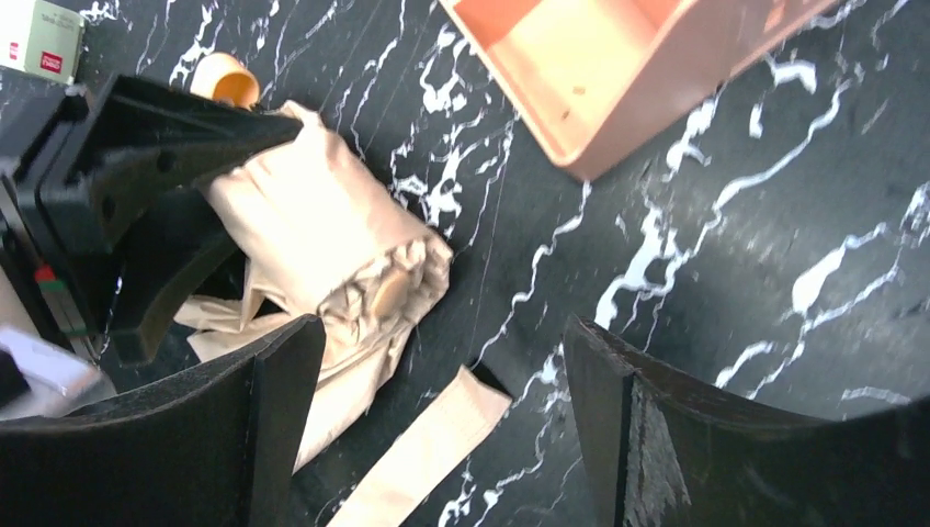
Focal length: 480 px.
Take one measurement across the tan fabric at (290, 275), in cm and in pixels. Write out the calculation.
Physical size: about 12.1 cm
Opposite edges: (205, 190), (390, 376)
Size in pixels = sqrt((390 - 205)^2 + (376 - 190)^2) = 262 px
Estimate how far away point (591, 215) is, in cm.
20.8
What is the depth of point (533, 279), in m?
0.219
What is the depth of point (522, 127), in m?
0.221
